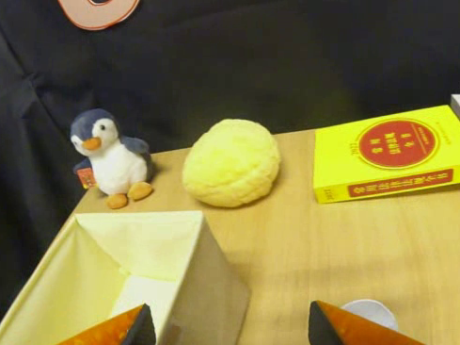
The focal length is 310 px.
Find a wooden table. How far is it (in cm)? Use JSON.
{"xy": [405, 257], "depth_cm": 33.5}
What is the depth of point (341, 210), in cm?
44.3
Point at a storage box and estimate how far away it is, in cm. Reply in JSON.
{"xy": [189, 321], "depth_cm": 22.5}
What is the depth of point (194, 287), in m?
0.238
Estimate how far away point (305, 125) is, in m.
0.706
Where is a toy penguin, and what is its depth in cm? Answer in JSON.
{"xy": [111, 157], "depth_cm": 59.9}
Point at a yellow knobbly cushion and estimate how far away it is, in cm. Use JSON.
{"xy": [231, 163], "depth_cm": 46.0}
